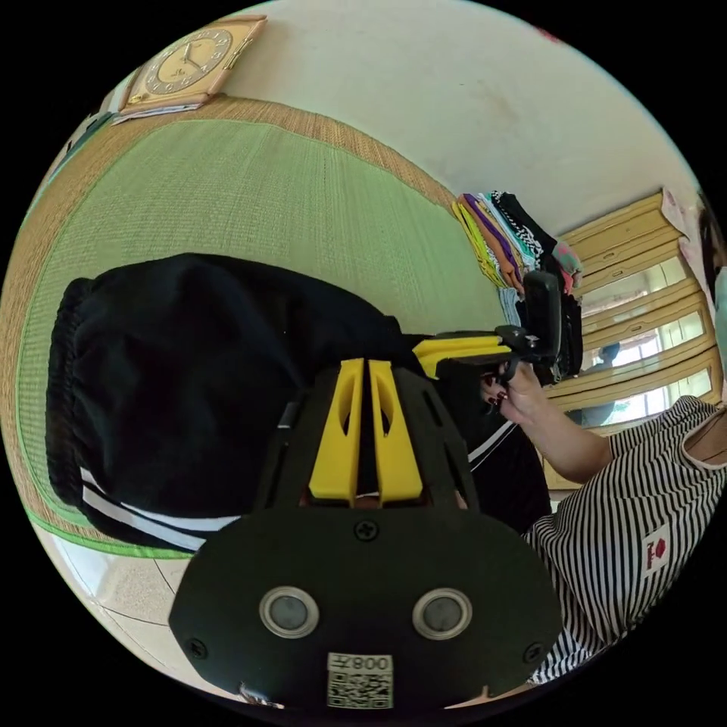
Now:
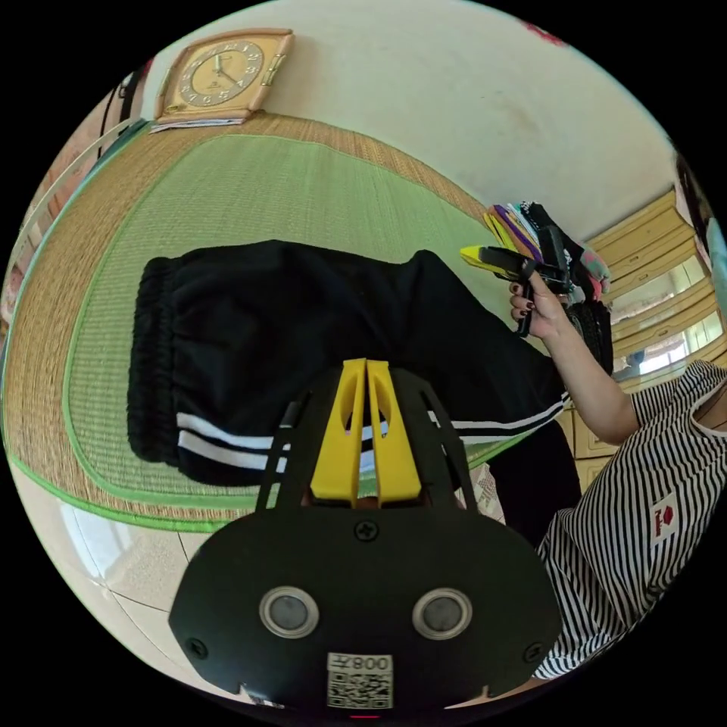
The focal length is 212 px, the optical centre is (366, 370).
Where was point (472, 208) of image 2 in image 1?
[439, 196]
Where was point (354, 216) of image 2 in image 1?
[292, 201]
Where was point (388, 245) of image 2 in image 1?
[328, 232]
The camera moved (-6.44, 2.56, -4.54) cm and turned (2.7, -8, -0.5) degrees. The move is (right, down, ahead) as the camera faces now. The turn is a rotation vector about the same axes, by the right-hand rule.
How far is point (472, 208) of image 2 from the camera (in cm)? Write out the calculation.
Same point in image 1: (439, 196)
Lens distortion: too large to triangulate
Depth by eye ≈ 74.7 cm
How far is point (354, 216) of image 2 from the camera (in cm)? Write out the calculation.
Same point in image 1: (292, 201)
Lens distortion: too large to triangulate
Depth by eye ≈ 37.6 cm
